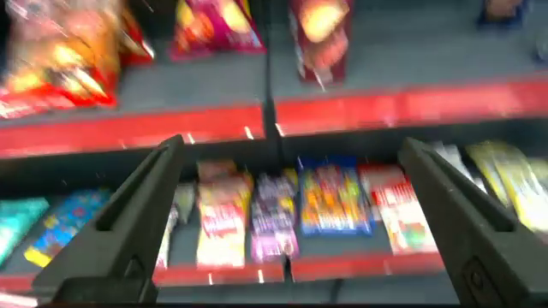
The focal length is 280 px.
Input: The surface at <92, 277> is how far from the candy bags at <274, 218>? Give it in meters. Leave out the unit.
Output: 0.635
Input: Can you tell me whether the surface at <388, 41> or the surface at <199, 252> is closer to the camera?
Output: surface at <388, 41>
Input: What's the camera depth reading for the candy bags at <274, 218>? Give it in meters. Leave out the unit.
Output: 0.685
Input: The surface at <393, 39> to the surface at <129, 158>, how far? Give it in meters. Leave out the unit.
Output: 0.717
